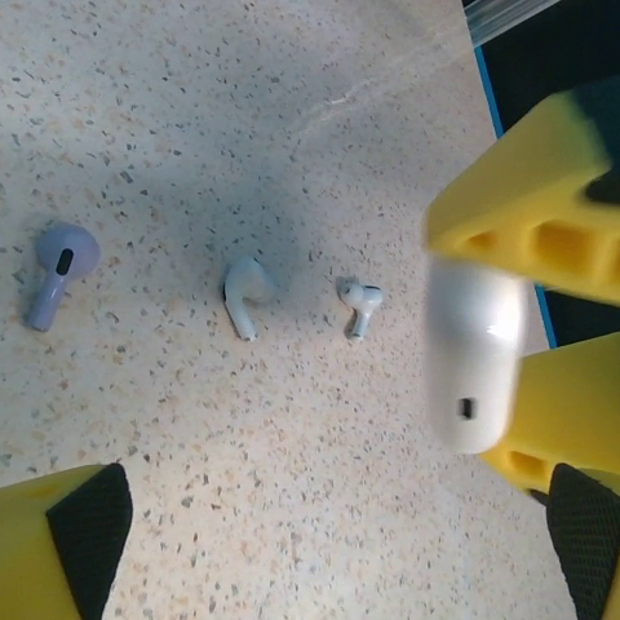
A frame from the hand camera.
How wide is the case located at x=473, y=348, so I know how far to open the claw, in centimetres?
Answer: 2 centimetres wide.
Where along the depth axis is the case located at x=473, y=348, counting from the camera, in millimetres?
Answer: Somewhere near 103 millimetres.
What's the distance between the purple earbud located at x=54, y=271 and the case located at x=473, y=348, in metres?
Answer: I get 0.11 metres.
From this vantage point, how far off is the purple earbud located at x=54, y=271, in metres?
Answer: 0.14 metres or so.
